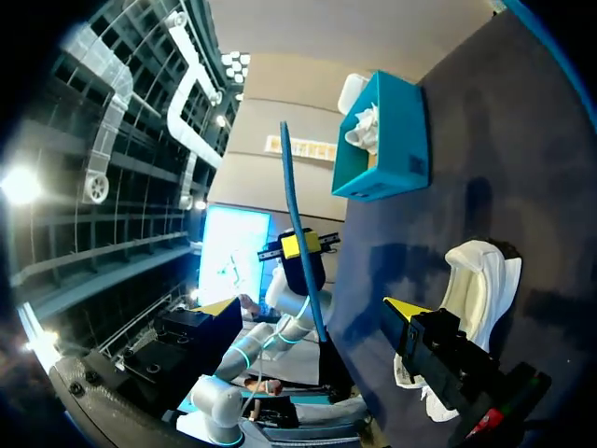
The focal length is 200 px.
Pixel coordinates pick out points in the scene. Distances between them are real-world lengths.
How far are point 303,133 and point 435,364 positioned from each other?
243.7cm

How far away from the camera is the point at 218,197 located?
6.121 feet

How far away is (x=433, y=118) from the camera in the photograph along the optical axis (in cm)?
35.4

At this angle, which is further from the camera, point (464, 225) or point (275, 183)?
point (275, 183)

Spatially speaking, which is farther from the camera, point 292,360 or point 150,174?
point 150,174

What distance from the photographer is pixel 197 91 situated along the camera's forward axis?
4.064m

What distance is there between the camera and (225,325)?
0.089 m

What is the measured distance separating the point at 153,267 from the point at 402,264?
6155 mm

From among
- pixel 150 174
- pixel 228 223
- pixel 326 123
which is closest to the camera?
pixel 228 223

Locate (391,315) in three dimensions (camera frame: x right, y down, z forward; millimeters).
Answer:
(44, 48, 96)

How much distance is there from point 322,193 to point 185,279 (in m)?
6.092

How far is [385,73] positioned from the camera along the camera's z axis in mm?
363

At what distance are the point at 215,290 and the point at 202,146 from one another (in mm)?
4878

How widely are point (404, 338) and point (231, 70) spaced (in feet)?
22.597

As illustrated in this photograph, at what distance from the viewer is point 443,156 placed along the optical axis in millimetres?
332

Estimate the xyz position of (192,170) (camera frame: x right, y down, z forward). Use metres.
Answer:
(-3.676, -1.824, 5.061)

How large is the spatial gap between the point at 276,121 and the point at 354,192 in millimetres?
2024

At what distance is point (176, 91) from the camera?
282.5 centimetres

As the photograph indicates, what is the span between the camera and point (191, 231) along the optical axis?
18.922 ft

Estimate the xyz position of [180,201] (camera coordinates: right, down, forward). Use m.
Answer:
(-4.037, -0.872, 5.024)

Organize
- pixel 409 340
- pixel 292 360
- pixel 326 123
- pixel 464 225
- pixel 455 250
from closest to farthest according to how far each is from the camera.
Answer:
pixel 409 340 < pixel 455 250 < pixel 464 225 < pixel 292 360 < pixel 326 123

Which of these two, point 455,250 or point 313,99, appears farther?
point 313,99

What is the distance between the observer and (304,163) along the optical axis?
2178 millimetres
